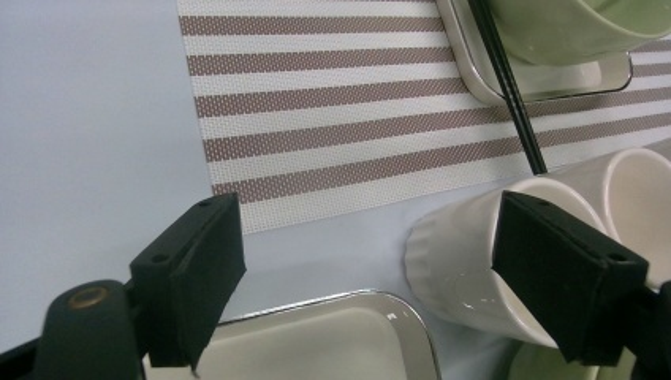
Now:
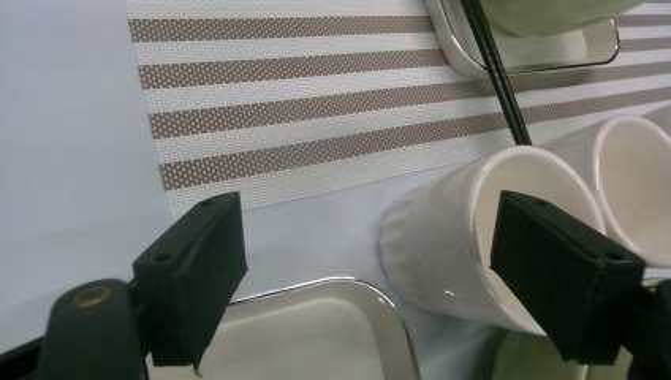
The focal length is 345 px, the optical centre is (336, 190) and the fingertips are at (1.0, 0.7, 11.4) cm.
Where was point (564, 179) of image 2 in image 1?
[575, 207]
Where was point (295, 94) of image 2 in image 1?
[328, 121]
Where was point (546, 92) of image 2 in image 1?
[561, 117]
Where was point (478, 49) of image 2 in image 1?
[497, 80]
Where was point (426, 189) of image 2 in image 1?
[448, 211]
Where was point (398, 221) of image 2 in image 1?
[423, 240]
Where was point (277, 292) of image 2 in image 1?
[309, 303]
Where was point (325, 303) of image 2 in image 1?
[353, 312]
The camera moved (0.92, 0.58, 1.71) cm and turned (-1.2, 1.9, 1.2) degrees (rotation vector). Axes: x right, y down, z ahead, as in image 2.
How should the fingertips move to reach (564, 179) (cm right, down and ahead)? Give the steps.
In image 1: (575, 207)
Lens distortion: small
Corrected for the turn = (575, 207) rotated by (1.2, -1.9, -1.2) degrees = (559, 195)
Parallax in y = 195 − 179 = 16 px
Pixels from centre = 195 − 190 = 5 px
Depth = (focal length × move down − pixels from centre × move ahead) ÷ parallax = (345 × 0.58 − 5 × 1.71) ÷ 16 = (200.1 − 8.55) ÷ 16 = 191.55 ÷ 16 = 12.0 cm
Right of the camera = (x − centre x) × depth ÷ focal length = (564 − 336) × 12.0 ÷ 345 = 7.9 cm
Down from the camera = (y − centre y) × depth ÷ focal length = (179 − 190) × 12.0 ÷ 345 = -0.4 cm
From the fingertips = (right, down, depth) − fingertips = (7.9, -0.4, 12.0) − (1.0, 0.7, 11.4) = (6.9, -1.1, 0.6) cm
Between the fingers? no
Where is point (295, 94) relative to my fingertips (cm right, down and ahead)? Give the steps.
In image 1: (328, 121)
Lens distortion: small
Corrected for the turn = (328, 121) rotated by (1.2, -1.9, -1.2) degrees = (315, 114)
Parallax in x = 315 − 295 = 20 px
Pixels from centre = 315 − 336 = -21 px
Depth = (focal length × move right − pixels from centre × move ahead) ÷ parallax = (345 × 0.92 − (-21) × 1.71) ÷ 20 = (317.4 − (-35.91)) ÷ 20 = 353.31 ÷ 20 = 17.7 cm
Right of the camera = (x − centre x) × depth ÷ focal length = (295 − 336) × 17.7 ÷ 345 = -2.1 cm
Down from the camera = (y − centre y) × depth ÷ focal length = (94 − 190) × 17.7 ÷ 345 = -4.9 cm
From the fingertips = (right, down, depth) − fingertips = (-2.1, -4.9, 17.7) − (1.0, 0.7, 11.4) = (-3.1, -5.6, 6.3) cm
Between the fingers? no
